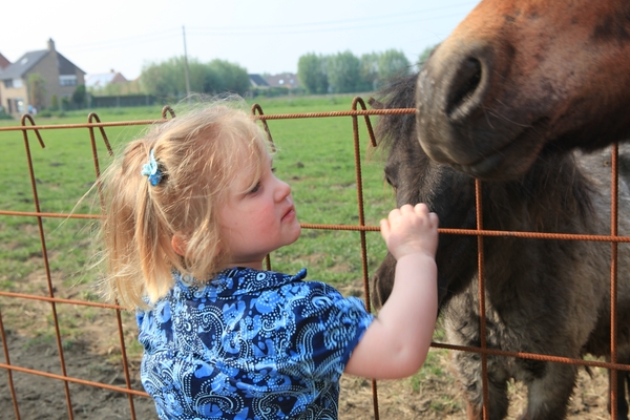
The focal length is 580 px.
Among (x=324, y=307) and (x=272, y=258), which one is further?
(x=272, y=258)

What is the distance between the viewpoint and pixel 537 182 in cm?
247

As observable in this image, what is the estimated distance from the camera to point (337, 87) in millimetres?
59031

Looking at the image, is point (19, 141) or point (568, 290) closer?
point (568, 290)

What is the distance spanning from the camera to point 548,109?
51.3 inches

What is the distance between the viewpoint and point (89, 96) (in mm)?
59781

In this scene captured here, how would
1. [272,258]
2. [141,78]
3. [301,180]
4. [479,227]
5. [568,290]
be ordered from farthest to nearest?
[141,78] → [301,180] → [272,258] → [568,290] → [479,227]

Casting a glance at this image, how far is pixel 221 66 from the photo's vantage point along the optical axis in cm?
7125

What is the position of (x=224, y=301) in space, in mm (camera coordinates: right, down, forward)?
(-224, 226, 1429)

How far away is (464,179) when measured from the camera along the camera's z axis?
7.44 ft

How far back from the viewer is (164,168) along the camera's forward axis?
4.78 ft

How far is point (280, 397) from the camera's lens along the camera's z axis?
138cm

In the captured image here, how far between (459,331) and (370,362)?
169cm

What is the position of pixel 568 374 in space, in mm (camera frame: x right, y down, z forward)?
(1198, 776, 2740)

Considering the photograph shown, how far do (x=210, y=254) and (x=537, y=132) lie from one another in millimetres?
824

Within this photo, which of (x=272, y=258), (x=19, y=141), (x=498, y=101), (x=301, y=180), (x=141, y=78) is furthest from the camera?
(x=141, y=78)

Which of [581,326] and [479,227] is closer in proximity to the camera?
[479,227]

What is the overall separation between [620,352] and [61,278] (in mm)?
5158

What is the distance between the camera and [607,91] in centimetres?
132

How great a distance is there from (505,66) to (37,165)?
16831mm

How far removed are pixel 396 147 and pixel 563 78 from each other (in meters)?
1.25

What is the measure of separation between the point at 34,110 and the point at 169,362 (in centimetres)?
6514

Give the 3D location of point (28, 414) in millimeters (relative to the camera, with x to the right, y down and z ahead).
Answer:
(-1783, 1273, 3615)
